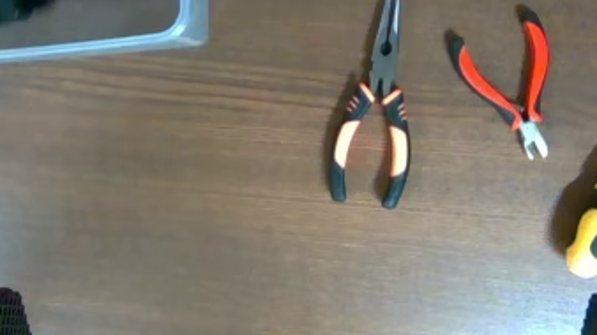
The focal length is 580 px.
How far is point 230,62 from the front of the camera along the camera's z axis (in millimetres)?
458

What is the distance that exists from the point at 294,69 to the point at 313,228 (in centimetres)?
12.7

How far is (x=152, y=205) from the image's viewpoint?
18.52 inches

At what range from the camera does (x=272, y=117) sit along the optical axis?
0.457 m

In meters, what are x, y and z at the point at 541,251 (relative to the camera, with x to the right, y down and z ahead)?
(0.186, 0.064, 0.444)

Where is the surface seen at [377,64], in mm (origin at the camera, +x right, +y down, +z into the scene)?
(60, -80, 435)

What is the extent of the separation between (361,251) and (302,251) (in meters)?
0.046

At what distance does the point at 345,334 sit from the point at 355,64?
0.695 feet

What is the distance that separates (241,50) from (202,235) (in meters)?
0.152

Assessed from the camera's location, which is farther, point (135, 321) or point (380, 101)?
point (135, 321)

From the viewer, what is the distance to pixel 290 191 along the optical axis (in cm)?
45.9

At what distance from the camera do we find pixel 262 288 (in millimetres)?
466

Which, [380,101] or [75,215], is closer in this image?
[380,101]

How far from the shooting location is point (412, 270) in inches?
17.86

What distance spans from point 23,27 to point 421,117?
33.7cm

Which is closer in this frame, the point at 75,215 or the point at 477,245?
the point at 477,245

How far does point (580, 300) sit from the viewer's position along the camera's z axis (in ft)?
1.454

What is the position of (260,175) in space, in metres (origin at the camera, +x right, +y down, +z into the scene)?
(-0.030, 0.005, 0.461)

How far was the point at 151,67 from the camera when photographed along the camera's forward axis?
46.4cm

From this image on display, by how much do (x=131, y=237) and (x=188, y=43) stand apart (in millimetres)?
166

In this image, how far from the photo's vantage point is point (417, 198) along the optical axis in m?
0.450
